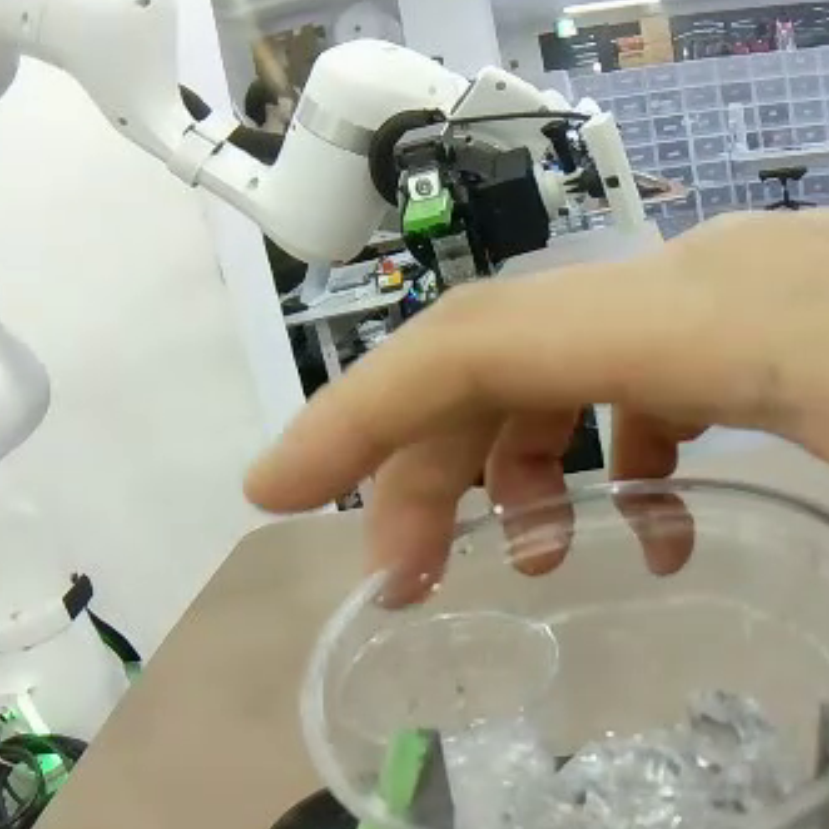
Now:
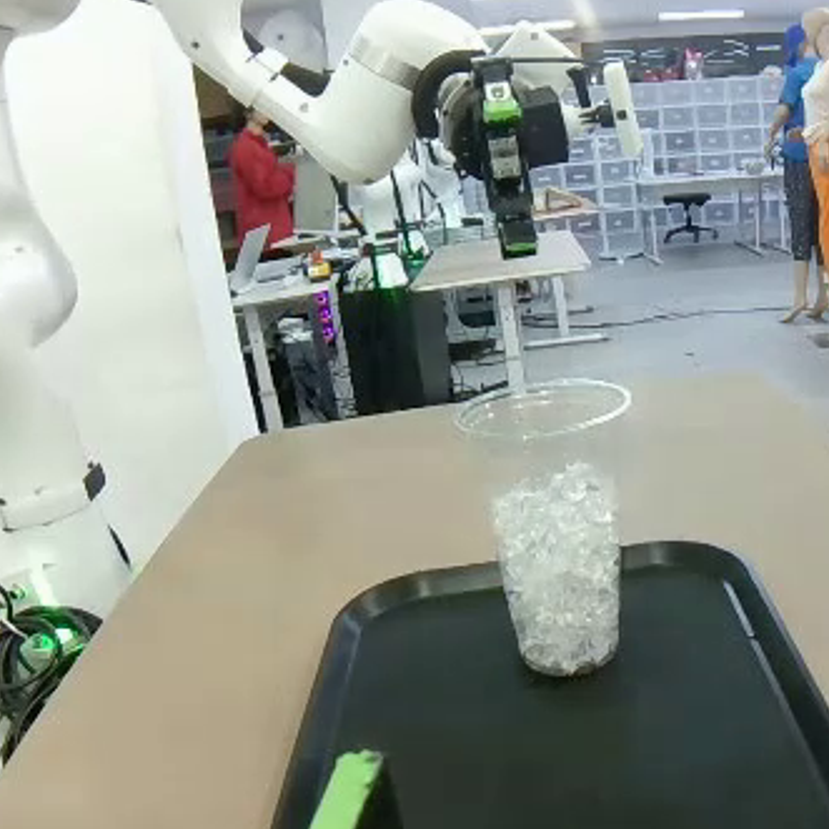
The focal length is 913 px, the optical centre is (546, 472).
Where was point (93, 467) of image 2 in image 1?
[77, 579]
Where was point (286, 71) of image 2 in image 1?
[235, 138]
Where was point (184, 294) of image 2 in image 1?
[229, 328]
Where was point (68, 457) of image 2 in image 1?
[43, 576]
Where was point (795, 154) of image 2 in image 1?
out of view
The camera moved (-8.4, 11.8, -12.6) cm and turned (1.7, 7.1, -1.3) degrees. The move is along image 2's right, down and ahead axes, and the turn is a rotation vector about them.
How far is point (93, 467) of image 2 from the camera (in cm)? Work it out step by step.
Same point in image 1: (77, 579)
Lens distortion: too large to triangulate
Estimated depth ≈ 85.8 cm
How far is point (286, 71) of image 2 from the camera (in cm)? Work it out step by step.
Same point in image 1: (235, 138)
Lens distortion: too large to triangulate
Estimated depth ≈ 76.1 cm
